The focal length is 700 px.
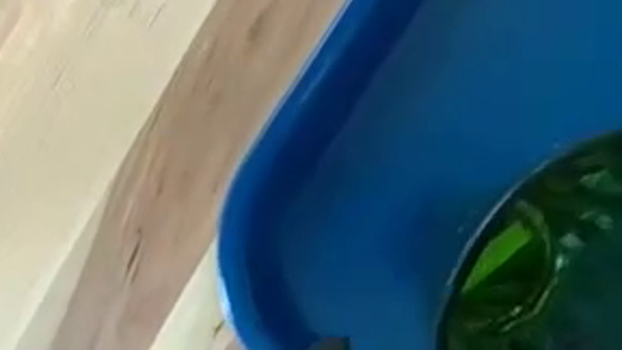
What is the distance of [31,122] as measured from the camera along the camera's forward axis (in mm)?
277

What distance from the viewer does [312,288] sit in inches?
10.88

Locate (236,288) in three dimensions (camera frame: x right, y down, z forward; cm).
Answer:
(-2.7, 4.2, 26.1)

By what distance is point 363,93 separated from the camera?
0.898 ft

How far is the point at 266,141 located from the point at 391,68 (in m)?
0.058

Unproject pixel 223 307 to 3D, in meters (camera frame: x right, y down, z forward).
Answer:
(-0.032, 0.050, 0.261)

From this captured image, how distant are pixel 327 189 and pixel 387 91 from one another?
0.145 feet

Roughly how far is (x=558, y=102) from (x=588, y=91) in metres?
0.013

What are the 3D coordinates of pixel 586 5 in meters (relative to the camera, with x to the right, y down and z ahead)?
(0.109, -0.067, 0.272)

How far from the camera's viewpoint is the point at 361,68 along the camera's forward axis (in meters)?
0.268

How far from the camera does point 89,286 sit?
27.8 centimetres

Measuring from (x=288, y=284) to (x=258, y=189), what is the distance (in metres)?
0.042

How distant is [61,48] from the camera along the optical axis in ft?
0.908

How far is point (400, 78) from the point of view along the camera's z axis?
27.3 centimetres

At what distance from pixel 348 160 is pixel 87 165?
9.9 cm

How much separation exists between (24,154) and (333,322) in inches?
5.24

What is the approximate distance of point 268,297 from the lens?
268mm

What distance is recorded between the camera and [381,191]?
275 millimetres
